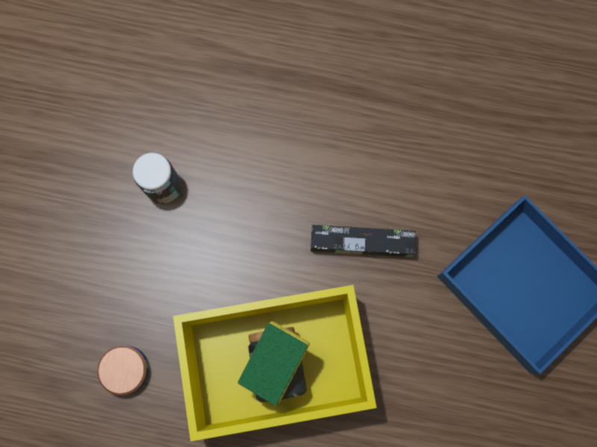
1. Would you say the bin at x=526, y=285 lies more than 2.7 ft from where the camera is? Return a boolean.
True
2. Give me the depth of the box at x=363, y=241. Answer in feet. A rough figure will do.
4
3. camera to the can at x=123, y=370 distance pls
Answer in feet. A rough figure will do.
4
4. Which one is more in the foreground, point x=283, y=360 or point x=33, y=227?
point x=283, y=360
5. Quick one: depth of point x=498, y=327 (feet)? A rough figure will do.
4
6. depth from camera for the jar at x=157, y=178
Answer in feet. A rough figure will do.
4
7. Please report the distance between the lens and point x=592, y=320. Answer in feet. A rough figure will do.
4
